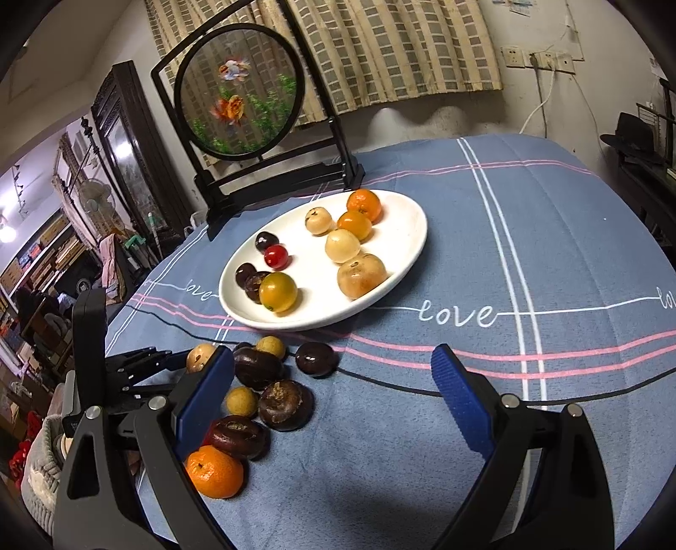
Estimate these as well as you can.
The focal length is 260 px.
Question: For this image, determine the depth of the plate at x=401, y=240. Answer in mm.
Answer: 285 mm

Question: What depth would a depth sensor at the camera report for point x=492, y=346 (mm)?
Answer: 157 mm

Question: What depth does the camera see point x=191, y=240 at (mm)?
Answer: 571 mm

Question: Could you work out the distance between the plate at x=401, y=240 and point x=478, y=284 (mm)?
Answer: 108 mm

Question: Check: point x=438, y=78 nearer than 500 mm to camera?
Answer: no

Question: Is point x=212, y=164 or point x=241, y=192 the nearer one?
Answer: point x=241, y=192

